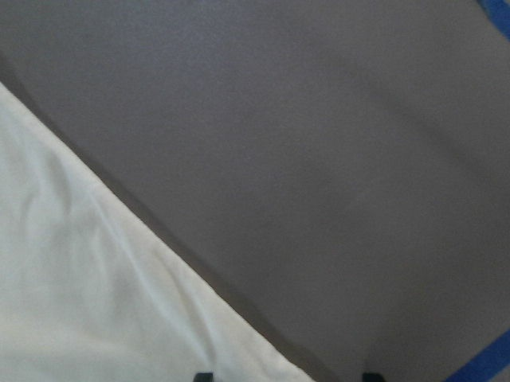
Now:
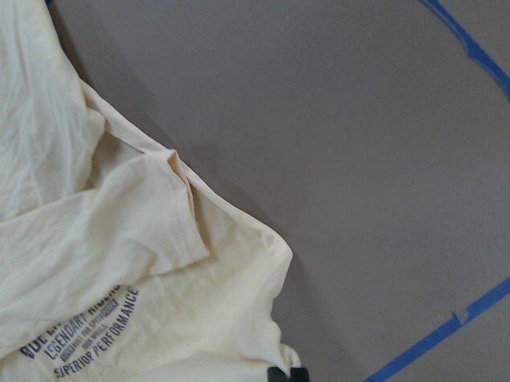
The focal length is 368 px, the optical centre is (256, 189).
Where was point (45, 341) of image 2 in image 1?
out of view
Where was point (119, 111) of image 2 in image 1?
out of view
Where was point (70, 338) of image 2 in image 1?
out of view
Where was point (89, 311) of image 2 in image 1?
out of view
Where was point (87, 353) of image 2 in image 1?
out of view
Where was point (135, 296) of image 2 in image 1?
out of view
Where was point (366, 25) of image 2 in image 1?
out of view
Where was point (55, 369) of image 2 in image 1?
out of view
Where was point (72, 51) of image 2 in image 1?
out of view
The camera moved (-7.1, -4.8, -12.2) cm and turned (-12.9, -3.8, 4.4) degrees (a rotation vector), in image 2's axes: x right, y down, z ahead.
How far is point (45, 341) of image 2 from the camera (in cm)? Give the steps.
Same point in image 1: out of view, so can't triangulate
Depth: about 32.8 cm
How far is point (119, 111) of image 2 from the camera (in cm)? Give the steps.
Same point in image 1: out of view, so can't triangulate
Depth: about 29.6 cm
